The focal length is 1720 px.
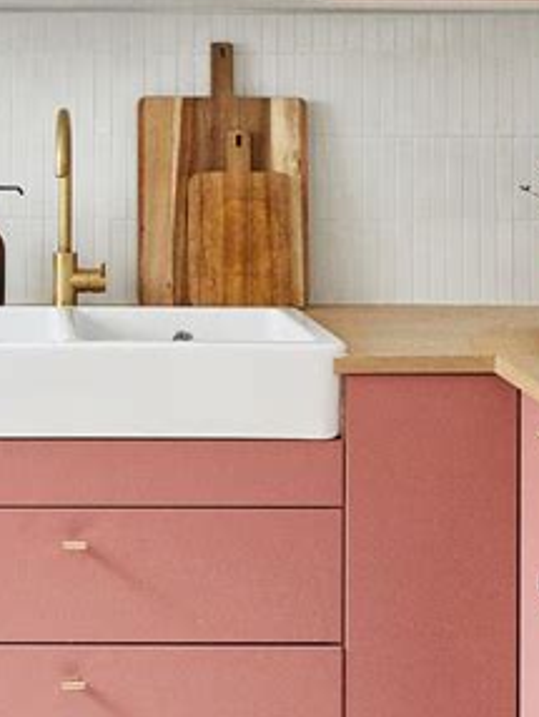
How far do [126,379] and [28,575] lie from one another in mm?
309

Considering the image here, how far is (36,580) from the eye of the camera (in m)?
2.42

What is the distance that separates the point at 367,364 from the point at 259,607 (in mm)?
374

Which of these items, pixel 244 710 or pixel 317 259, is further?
pixel 317 259

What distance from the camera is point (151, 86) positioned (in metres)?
3.00

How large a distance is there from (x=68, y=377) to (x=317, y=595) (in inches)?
18.3

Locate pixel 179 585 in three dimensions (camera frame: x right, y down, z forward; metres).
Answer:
(-0.13, 0.32, 2.43)

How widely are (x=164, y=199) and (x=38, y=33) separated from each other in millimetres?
370

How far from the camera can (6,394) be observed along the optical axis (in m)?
2.37

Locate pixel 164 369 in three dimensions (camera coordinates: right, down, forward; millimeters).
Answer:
(-146, 15, 2381)

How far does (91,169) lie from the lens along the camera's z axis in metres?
3.01

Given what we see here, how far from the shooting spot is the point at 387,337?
2597 millimetres

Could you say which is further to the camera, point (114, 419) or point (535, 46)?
point (535, 46)

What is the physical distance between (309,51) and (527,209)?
1.57ft

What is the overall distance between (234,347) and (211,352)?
35mm

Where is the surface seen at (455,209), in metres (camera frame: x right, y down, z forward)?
(0.33, -0.27, 3.07)

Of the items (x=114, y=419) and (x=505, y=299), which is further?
(x=505, y=299)

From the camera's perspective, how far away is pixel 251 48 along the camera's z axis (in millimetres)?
3015

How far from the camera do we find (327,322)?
110 inches

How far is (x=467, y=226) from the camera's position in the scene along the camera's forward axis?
3071mm

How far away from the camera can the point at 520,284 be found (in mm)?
3084
